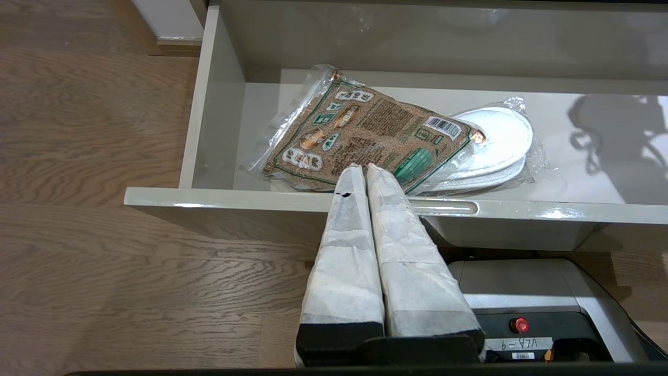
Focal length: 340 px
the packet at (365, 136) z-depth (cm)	50.4
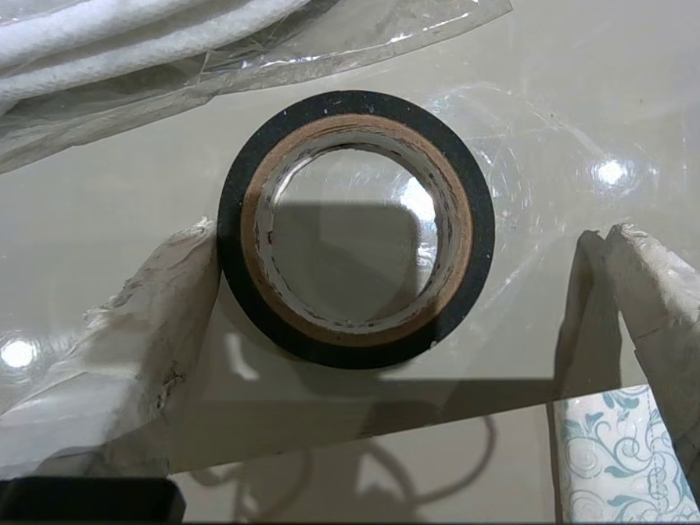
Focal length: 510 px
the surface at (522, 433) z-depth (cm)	33.9
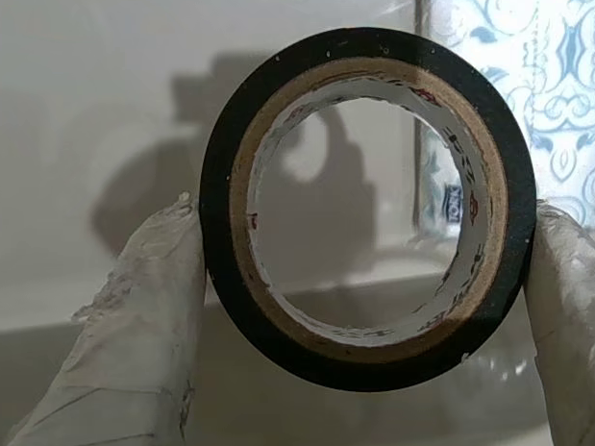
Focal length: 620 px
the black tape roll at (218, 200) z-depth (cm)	13.3
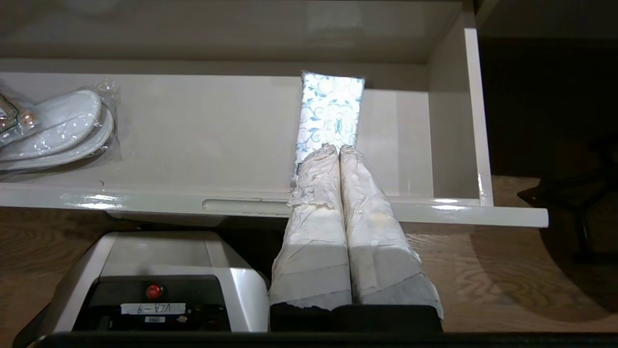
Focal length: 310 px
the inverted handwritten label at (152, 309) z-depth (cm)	61.9
